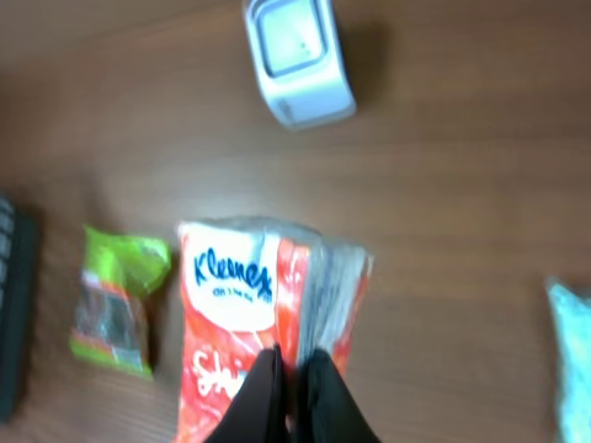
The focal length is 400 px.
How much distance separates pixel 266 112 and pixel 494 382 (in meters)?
0.373

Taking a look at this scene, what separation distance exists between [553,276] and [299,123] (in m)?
0.298

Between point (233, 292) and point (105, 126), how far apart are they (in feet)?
1.926

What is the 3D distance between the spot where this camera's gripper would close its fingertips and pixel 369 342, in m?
0.306

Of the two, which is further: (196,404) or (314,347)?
(196,404)

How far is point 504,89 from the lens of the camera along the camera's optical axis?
0.383m

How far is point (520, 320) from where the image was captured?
1.100 ft

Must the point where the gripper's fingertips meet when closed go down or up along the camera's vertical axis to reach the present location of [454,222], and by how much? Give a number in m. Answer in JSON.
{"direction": "up", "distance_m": 0.034}

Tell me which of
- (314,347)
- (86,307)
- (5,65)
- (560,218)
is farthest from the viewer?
(5,65)

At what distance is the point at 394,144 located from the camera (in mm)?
416

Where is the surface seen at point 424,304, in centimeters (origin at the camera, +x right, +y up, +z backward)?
(11.9, -7.7, -36.9)

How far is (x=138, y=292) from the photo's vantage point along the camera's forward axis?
0.468m

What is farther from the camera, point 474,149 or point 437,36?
point 437,36

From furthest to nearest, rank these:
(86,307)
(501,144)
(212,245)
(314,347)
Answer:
1. (86,307)
2. (501,144)
3. (212,245)
4. (314,347)

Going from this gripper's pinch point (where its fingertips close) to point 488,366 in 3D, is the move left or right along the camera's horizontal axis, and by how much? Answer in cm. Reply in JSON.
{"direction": "right", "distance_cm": 16.4}

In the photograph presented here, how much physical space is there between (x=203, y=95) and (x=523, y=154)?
39.4cm

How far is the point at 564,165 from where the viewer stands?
13.69 inches

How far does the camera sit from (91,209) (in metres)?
0.581

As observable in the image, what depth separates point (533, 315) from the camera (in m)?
0.332

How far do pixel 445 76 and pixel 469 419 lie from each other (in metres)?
0.325

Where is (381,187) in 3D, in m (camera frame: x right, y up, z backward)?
(0.088, 0.035, -0.412)

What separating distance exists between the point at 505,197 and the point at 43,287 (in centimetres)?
61.7

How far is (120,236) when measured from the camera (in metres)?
0.497

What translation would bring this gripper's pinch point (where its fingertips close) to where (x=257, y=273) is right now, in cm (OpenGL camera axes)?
(-1.1, 1.9, -2.1)

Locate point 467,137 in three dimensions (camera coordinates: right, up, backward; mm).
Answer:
(167, 82, -388)

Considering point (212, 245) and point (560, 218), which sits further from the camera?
point (560, 218)

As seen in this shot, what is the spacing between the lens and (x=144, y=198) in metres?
0.542
